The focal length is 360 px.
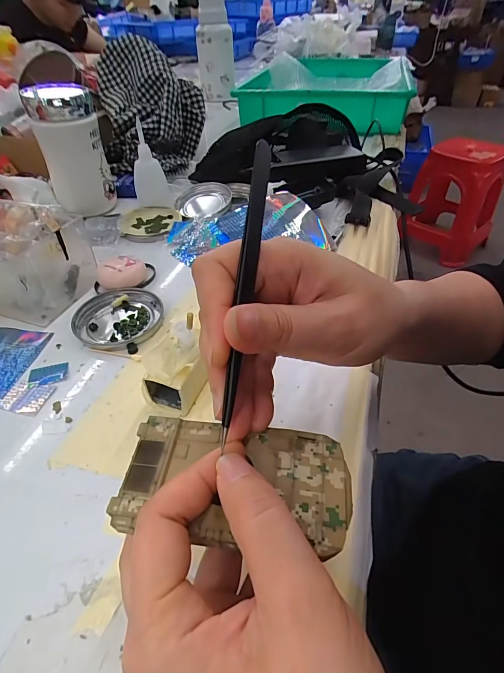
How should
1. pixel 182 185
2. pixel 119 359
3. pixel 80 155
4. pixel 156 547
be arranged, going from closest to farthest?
1. pixel 156 547
2. pixel 119 359
3. pixel 80 155
4. pixel 182 185

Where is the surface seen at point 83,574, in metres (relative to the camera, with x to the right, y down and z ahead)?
(-0.089, 0.126, 0.190)

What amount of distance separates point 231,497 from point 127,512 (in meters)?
0.049

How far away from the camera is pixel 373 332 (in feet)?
0.544

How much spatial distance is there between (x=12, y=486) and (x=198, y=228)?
0.322 meters

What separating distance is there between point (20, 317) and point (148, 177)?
26.6 cm

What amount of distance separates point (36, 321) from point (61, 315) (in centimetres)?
2.2

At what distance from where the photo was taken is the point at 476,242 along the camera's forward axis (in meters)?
1.781

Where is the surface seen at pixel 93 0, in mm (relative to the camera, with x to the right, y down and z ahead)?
(-513, -1086, 1164)

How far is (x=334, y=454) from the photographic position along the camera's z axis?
16.2 centimetres

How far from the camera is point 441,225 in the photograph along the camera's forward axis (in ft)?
6.936

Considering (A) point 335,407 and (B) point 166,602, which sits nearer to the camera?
(B) point 166,602

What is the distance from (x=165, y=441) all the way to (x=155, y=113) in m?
0.556

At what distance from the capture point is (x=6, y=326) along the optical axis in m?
0.334

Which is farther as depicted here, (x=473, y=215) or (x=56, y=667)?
(x=473, y=215)

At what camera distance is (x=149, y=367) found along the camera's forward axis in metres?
0.242

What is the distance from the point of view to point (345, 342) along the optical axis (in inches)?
6.32

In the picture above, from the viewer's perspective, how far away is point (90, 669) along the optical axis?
0.534 feet

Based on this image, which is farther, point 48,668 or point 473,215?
point 473,215

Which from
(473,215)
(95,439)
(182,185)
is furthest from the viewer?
(473,215)

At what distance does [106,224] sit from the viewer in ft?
1.483

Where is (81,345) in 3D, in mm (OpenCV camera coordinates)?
(-147, 8, 311)

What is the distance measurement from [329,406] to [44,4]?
1673 millimetres
